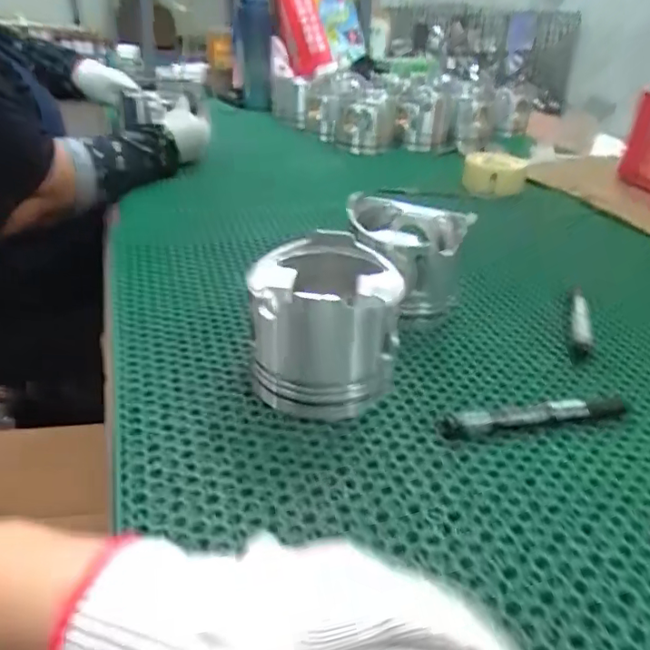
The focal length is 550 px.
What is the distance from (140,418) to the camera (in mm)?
383

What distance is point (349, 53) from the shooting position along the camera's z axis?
4.614 feet

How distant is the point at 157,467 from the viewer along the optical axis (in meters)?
0.347

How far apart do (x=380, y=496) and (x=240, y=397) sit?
0.132m

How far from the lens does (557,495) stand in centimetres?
34.3

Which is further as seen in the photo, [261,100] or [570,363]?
[261,100]

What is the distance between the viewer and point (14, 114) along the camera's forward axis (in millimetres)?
640

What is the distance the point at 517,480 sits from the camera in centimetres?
35.2

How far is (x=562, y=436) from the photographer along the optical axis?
1.277 feet

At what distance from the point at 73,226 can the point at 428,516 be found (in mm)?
568

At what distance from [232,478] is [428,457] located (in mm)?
129

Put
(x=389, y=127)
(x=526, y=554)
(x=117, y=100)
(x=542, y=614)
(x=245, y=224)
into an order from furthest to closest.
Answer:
(x=389, y=127)
(x=117, y=100)
(x=245, y=224)
(x=526, y=554)
(x=542, y=614)

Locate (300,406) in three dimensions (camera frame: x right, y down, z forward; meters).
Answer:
(-0.018, 0.057, 0.387)

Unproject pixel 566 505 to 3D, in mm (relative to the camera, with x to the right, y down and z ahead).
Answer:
(148, 111, 337)

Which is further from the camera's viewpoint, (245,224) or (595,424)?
(245,224)

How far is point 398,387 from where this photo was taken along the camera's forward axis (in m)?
0.423

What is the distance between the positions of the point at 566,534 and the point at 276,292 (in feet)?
0.770

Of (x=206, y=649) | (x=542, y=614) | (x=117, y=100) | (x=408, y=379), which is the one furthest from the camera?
(x=117, y=100)

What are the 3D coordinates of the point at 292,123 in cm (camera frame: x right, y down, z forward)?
(-6.8, -42.8, 116.2)

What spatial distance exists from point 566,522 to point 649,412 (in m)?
0.145

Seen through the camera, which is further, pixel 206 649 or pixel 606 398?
pixel 606 398

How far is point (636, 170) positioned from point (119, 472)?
83.0 cm

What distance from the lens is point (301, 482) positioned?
343 millimetres
